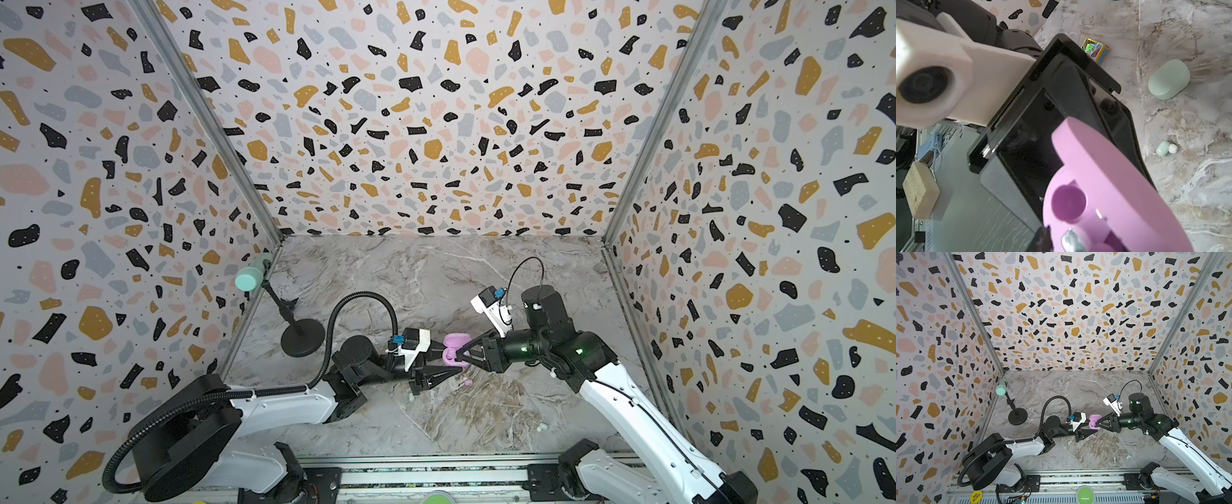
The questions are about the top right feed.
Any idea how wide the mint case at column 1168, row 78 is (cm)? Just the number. 5.9
